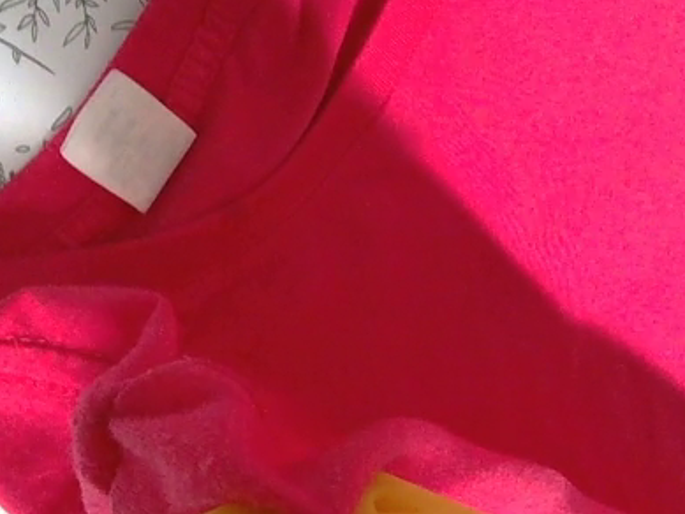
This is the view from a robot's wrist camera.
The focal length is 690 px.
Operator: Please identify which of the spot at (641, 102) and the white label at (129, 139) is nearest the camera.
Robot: the white label at (129, 139)
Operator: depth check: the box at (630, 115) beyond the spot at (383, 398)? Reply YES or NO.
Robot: This photo doesn't show any box.
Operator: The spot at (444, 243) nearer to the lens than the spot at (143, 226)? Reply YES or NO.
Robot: NO
